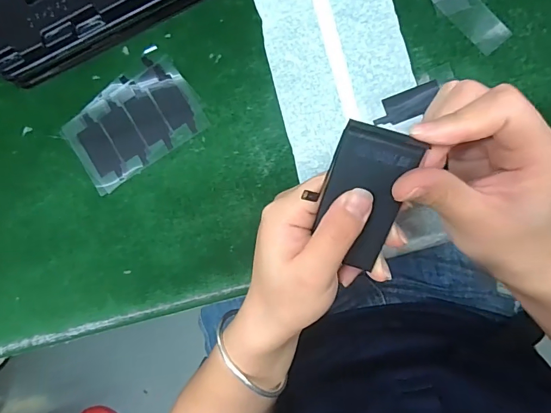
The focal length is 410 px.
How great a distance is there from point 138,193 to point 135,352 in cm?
137.8

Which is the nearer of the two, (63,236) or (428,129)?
(428,129)

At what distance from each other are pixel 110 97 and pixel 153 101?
0.033m

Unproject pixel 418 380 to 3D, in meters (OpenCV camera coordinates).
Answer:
(0.106, 0.130, 0.307)

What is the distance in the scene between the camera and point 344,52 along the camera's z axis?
0.282 meters

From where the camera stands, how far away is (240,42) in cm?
28.9

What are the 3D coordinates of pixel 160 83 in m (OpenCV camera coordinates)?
(-0.083, -0.089, 0.294)

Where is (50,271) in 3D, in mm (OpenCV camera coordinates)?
(-169, 49, 304)

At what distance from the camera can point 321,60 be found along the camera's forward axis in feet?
0.930

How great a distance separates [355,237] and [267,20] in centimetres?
17.4

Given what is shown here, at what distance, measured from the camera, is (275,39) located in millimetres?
286

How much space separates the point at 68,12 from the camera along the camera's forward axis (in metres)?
0.270

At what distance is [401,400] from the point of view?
0.288m

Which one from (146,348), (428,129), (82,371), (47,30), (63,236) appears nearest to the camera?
(428,129)

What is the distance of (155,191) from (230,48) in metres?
0.115

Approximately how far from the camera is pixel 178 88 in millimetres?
293

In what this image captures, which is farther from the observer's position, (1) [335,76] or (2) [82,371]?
(2) [82,371]

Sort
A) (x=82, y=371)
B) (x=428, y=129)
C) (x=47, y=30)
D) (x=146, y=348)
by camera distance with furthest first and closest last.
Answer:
(x=146, y=348) → (x=82, y=371) → (x=47, y=30) → (x=428, y=129)

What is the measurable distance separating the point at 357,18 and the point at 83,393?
1.499 metres

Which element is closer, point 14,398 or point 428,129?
point 428,129

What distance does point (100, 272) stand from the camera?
295 mm

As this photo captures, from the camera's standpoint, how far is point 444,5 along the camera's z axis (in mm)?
277

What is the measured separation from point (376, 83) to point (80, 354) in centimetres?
143.5
